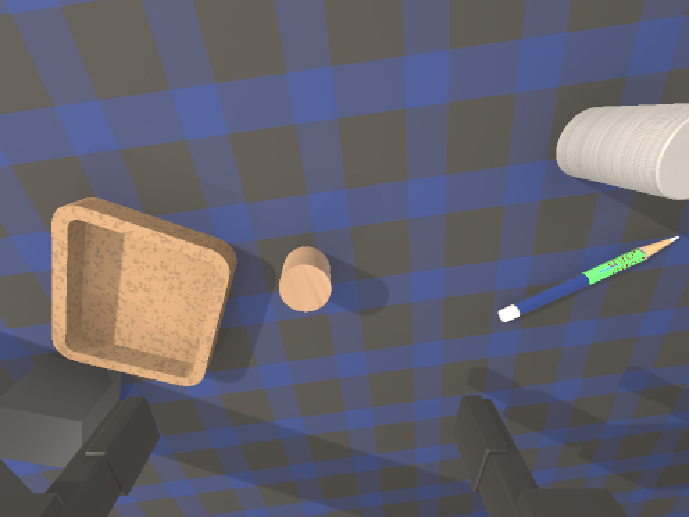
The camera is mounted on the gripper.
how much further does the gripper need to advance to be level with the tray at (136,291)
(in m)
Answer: 0.116 m
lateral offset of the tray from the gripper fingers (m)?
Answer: 0.115 m left
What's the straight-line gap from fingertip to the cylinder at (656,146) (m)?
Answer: 0.165 m
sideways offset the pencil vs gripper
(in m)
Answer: 0.167 m right
